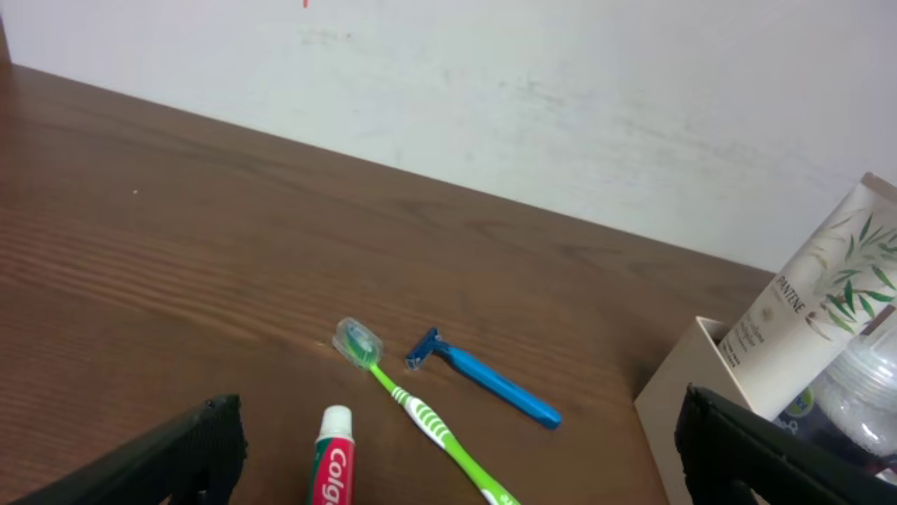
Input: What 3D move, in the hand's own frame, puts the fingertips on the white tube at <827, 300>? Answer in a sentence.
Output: In the end effector's own frame, reaching the white tube at <827, 300> takes a move of 20.0 cm to the right, 5.6 cm down and 13.4 cm forward.
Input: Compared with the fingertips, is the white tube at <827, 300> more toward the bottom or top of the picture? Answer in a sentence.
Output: The white tube at <827, 300> is closer to the top edge than the fingertips.
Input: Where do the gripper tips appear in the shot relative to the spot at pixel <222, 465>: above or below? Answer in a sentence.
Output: The gripper tips appear above the spot at pixel <222, 465> in the shot.
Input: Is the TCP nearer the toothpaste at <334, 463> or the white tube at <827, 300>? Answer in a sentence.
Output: Looking at the toothpaste at <334, 463> and the white tube at <827, 300>, the one closer to the robot's fingers is the toothpaste.
